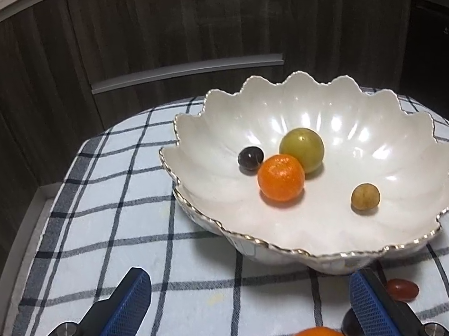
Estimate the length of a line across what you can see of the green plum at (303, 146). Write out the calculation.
Real span ≈ 4.4 cm
Edge pixels: (287, 134), (321, 161)
Span in pixels = √((321 − 287)² + (161 − 134)²) = 43 px
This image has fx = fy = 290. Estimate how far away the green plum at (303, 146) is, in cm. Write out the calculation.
Distance = focal length × real span / span in pixels = 290 × 4.4 / 43 = 29.7 cm
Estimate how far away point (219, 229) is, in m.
0.192
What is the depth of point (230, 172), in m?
0.310
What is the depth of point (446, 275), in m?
0.207
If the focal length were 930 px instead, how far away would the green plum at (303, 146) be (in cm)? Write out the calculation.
Distance = focal length × real span / span in pixels = 930 × 4.4 / 43 = 95.2 cm
